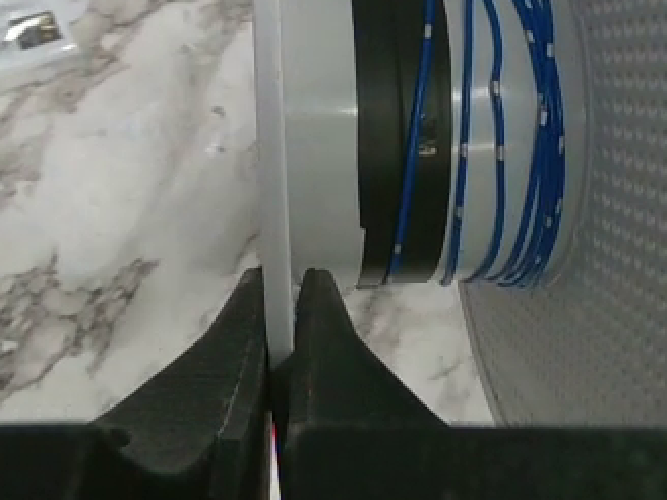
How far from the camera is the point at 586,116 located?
6.27 inches

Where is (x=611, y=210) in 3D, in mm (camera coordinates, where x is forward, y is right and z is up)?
(155, 54, 8)

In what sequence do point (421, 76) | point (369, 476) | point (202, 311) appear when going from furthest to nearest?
point (202, 311) → point (421, 76) → point (369, 476)

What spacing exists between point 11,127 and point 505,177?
14.21 inches

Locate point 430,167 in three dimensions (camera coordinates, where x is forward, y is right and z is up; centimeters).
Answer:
(15.7, 1.9, 1.6)

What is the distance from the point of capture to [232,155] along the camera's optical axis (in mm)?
499

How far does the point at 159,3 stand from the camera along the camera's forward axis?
49.6 centimetres

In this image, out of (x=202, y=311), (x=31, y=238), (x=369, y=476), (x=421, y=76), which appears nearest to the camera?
(x=369, y=476)

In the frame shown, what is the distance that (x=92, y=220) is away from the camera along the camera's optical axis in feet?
1.492

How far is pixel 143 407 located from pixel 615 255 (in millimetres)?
103

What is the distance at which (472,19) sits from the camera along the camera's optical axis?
15.8cm

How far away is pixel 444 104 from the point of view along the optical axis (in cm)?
15.4

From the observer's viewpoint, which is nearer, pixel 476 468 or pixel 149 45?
pixel 476 468

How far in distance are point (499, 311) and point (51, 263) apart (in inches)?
11.94

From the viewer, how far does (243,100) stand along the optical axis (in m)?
0.509

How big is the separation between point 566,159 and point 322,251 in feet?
0.174

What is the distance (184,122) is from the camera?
1.603 ft

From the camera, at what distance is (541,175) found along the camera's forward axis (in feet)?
0.533

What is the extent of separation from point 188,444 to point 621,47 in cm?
11.5

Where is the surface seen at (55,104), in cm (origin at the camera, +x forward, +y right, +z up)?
(45.7, -16.2, 8.5)

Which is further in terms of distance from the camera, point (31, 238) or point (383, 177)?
point (31, 238)

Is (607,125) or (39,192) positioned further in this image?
(39,192)

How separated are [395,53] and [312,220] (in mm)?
37
